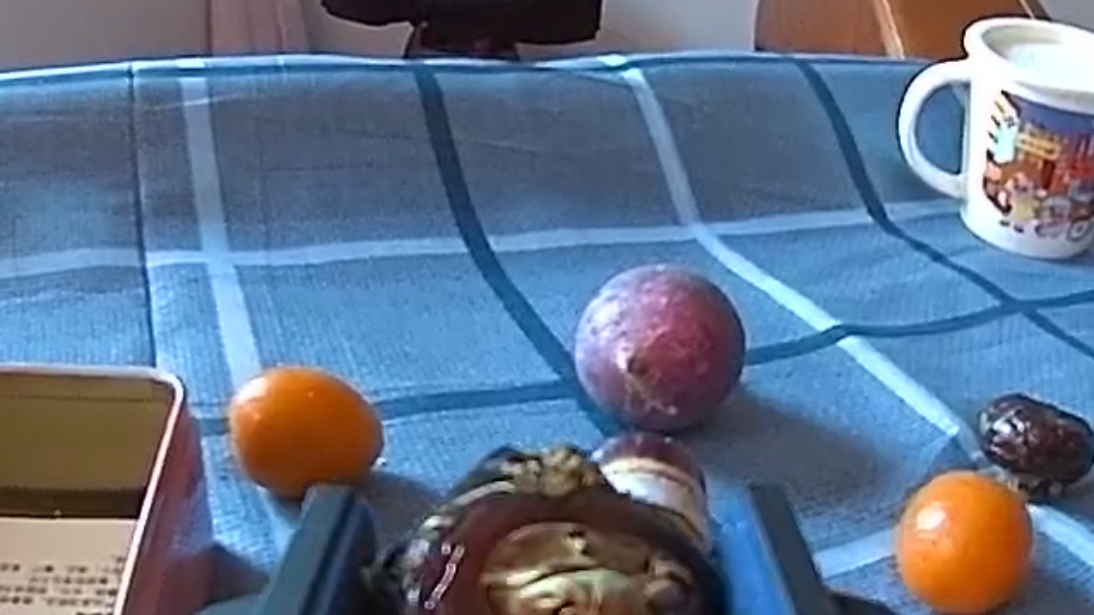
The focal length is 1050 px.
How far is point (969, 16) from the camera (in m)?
1.367
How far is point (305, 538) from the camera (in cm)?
10.7
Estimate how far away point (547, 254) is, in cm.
43.4
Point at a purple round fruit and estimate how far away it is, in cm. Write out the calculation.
Position in the image: (656, 341)
Edges: (594, 295), (723, 398)
Span in the image = sqrt((723 - 594)^2 + (398 - 295)^2) = 165 px
True span ≈ 5.0 cm
Depth = focal length * true span / span in the image = 1050 * 5.0 / 165 = 31.8 cm
